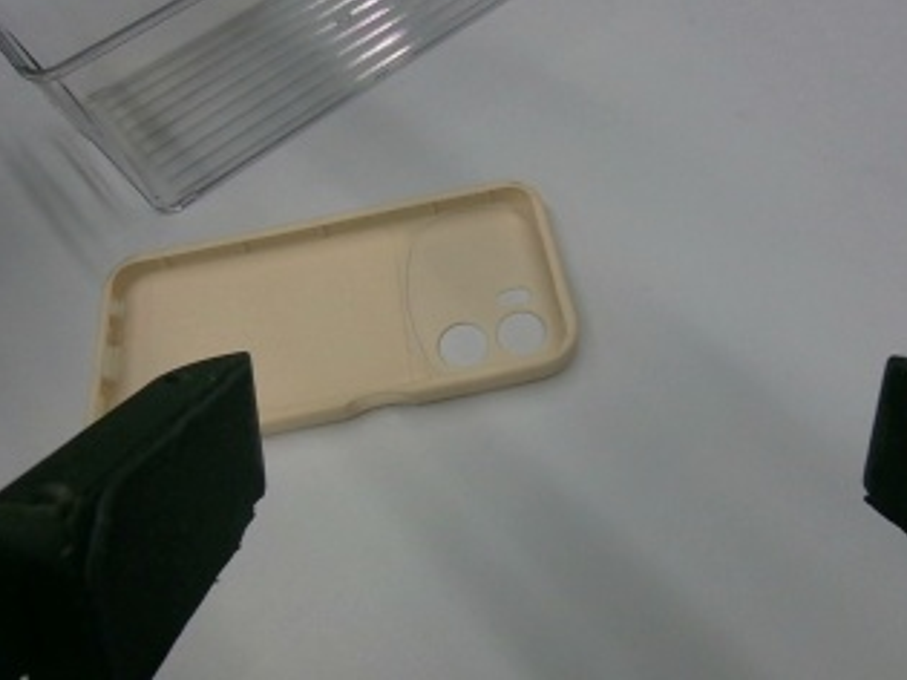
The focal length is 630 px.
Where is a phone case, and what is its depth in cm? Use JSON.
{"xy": [393, 303], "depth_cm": 23.2}
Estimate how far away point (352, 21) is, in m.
0.308
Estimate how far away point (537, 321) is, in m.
0.224
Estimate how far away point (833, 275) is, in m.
0.223
